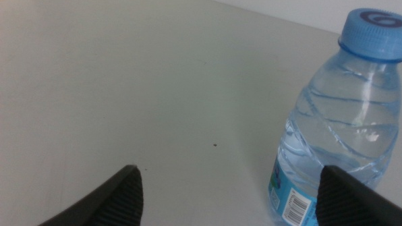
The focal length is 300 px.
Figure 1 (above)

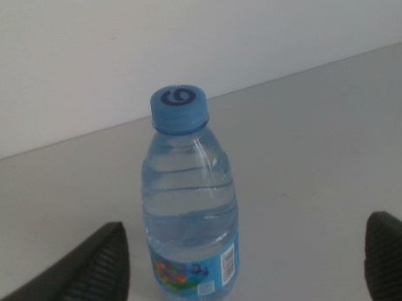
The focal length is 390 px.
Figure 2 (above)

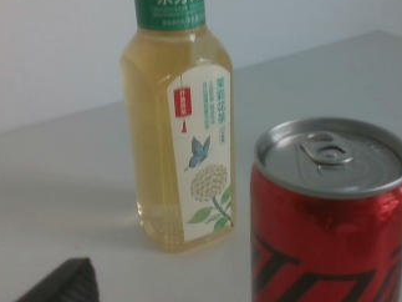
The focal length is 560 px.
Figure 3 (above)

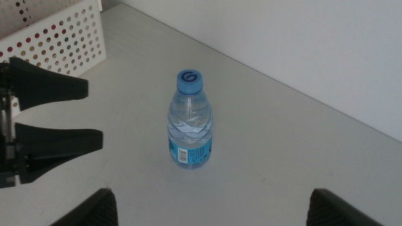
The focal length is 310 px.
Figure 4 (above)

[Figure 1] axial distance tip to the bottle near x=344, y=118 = 47 millimeters.
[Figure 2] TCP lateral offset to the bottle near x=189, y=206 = Left: 32 millimeters.
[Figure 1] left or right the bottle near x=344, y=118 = Right.
